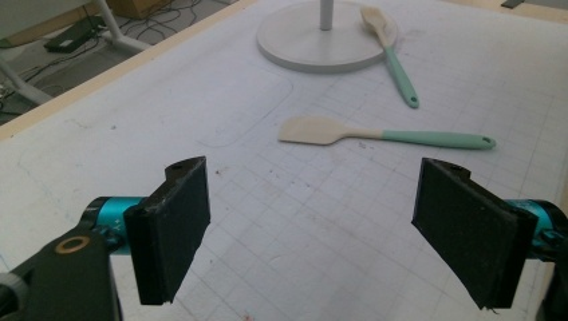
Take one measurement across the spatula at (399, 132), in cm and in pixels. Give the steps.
Real span ≈ 19.7 cm
Edge pixels: (280, 129), (481, 135)
Apparent span = sqrt((481 - 280)^2 + (135 - 129)^2) = 201 px
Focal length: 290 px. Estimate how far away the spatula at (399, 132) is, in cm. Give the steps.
Distance = focal length * real span / apparent span = 290 * 19.7 / 201 = 28.4 cm
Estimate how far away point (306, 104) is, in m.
0.339
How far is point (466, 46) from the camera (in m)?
0.397
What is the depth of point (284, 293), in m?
0.206
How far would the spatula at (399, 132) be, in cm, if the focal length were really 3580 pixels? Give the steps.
Distance = focal length * real span / apparent span = 3580 * 19.7 / 201 = 350.9 cm
